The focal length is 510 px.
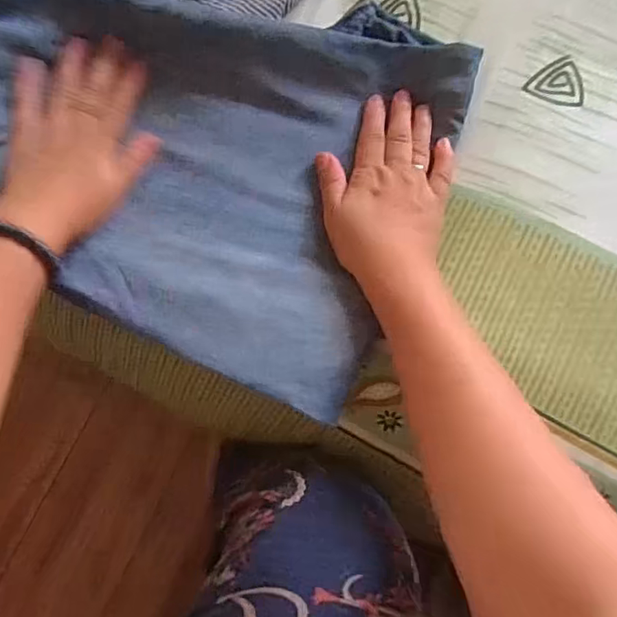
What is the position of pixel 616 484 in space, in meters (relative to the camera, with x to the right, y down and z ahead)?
(0.213, 0.124, 0.415)

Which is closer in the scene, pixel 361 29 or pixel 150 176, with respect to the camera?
pixel 150 176

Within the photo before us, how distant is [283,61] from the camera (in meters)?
0.405

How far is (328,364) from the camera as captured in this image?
0.382m

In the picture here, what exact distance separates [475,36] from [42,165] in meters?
0.381

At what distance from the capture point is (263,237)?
0.404 m

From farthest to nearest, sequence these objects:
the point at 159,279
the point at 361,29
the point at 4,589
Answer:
the point at 4,589 > the point at 361,29 > the point at 159,279

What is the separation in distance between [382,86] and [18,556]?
0.810 meters

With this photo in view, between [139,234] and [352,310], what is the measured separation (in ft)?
0.579

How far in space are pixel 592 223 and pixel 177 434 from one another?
0.621m

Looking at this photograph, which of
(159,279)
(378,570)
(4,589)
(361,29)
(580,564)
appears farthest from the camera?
(4,589)

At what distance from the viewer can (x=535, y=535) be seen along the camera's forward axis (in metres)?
0.289

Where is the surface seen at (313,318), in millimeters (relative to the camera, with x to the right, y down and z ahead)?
(0, 6, 391)

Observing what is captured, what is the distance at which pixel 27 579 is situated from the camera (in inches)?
28.59

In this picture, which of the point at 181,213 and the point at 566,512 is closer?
the point at 566,512

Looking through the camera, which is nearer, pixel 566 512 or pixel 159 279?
pixel 566 512

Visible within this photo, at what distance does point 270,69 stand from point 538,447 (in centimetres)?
32.6

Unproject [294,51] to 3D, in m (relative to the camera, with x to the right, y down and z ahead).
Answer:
(-0.015, -0.207, 0.404)

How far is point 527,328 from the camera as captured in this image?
425 mm

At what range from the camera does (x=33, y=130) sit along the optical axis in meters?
0.355

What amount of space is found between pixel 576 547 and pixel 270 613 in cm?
17.5

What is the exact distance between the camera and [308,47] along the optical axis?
1.329ft

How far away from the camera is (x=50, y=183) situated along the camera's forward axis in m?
0.351
